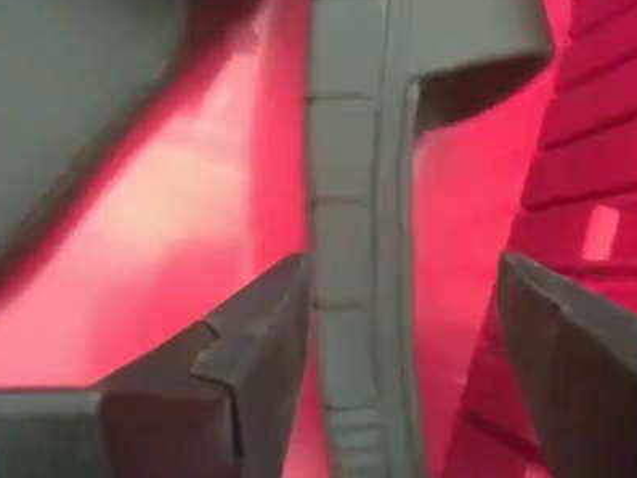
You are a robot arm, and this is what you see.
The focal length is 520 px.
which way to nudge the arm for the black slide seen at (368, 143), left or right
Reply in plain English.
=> Left, no doubt.
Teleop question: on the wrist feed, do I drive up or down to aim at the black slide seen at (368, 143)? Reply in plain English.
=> Nudge it up.
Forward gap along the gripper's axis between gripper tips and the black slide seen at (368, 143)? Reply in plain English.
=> About 3.5 centimetres along the axis.
